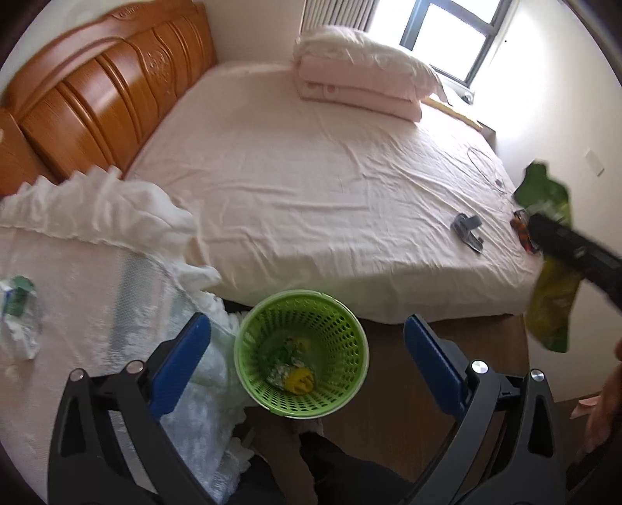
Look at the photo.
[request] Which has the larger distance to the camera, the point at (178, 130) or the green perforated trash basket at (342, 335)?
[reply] The point at (178, 130)
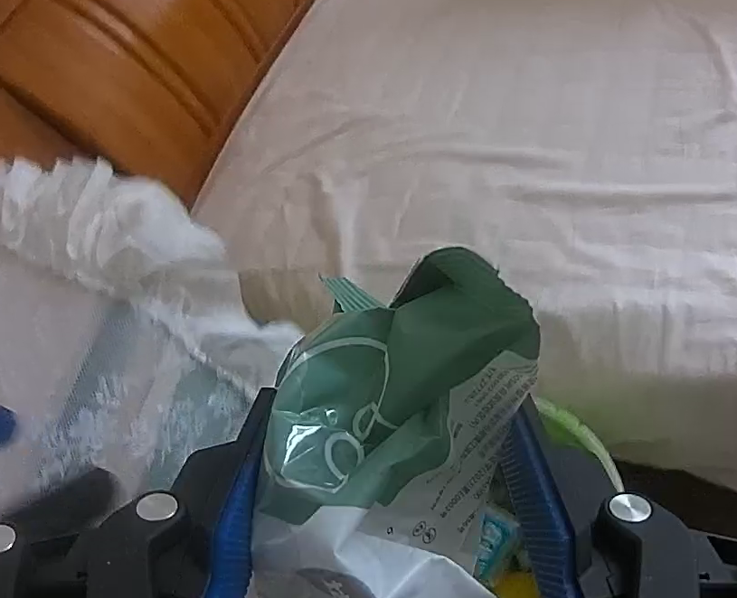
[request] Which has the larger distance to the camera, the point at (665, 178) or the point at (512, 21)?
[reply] The point at (512, 21)
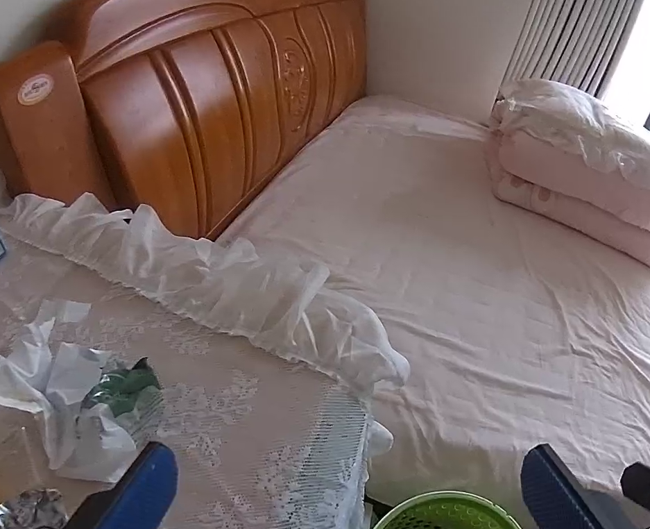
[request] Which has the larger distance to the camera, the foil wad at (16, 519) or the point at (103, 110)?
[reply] The point at (103, 110)
